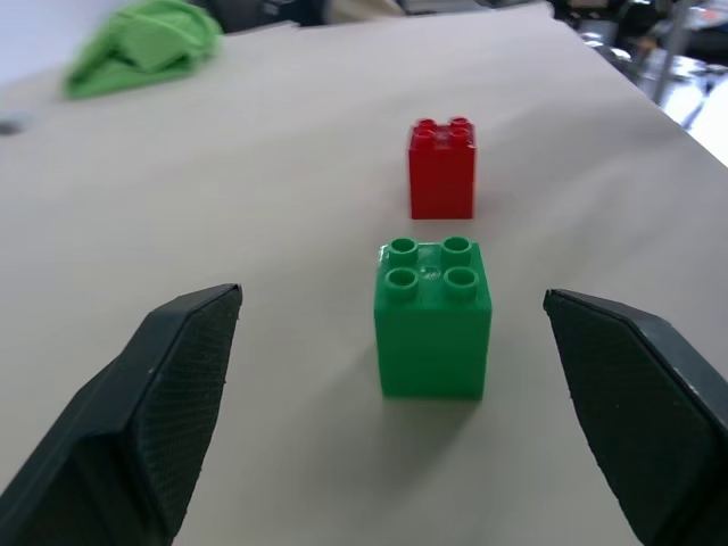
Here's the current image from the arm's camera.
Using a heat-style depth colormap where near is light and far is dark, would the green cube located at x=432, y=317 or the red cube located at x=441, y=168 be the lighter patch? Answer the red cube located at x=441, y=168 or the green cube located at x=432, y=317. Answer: the green cube
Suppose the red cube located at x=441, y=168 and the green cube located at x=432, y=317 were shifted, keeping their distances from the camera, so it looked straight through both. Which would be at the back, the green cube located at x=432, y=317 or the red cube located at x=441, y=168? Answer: the red cube
